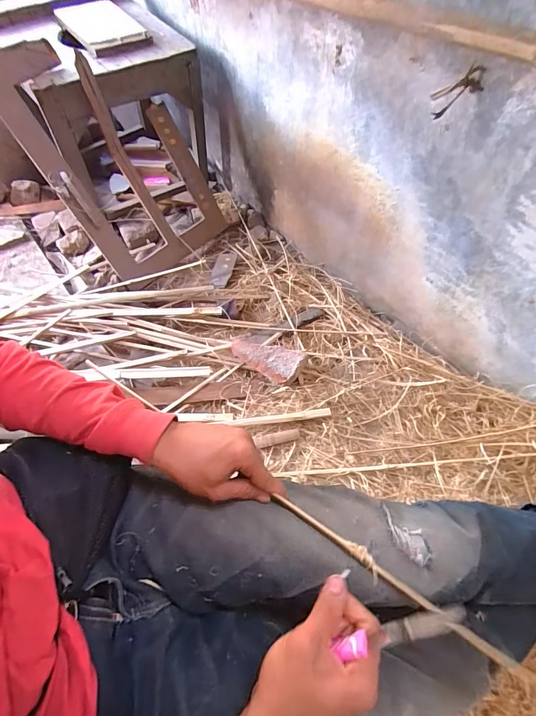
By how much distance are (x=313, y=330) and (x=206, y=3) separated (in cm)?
90.5

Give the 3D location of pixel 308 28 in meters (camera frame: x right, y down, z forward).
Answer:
(0.080, -0.649, 0.722)

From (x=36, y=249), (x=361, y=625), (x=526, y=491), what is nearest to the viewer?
(x=361, y=625)

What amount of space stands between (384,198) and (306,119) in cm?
27.4

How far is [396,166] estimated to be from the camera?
738 millimetres

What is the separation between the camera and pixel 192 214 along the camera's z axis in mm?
1240

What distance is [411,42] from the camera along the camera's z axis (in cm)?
58.1

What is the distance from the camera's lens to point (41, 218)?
1.26 meters

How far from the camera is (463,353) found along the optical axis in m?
0.87

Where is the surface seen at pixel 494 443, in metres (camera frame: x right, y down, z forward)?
(0.481, 0.181, 0.777)

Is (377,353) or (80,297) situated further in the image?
(80,297)

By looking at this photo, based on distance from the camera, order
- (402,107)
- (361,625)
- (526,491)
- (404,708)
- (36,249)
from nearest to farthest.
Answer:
(361,625), (404,708), (402,107), (526,491), (36,249)

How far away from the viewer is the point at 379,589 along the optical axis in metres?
0.38

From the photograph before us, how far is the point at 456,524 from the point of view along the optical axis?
1.340 feet

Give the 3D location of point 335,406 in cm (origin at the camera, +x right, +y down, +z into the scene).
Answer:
(15.8, 11.3, 85.5)

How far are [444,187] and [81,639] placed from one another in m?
0.84

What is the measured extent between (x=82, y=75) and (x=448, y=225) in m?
0.95

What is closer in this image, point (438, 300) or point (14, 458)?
point (14, 458)

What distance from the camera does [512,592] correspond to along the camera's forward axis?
18.08 inches

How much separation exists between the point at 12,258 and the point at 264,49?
936 mm

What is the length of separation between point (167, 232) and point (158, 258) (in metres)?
0.09

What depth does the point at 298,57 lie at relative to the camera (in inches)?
30.94

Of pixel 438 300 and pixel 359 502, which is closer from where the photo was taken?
pixel 359 502
